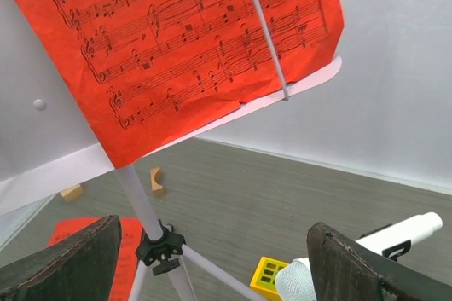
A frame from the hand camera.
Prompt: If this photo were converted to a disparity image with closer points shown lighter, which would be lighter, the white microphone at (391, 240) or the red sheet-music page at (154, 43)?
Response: the red sheet-music page

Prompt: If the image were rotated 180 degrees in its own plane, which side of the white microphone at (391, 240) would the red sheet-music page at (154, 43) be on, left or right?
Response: right

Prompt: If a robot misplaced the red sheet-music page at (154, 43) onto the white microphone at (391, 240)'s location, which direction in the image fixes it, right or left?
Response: left

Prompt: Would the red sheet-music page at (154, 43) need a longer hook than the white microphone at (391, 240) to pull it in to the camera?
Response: no

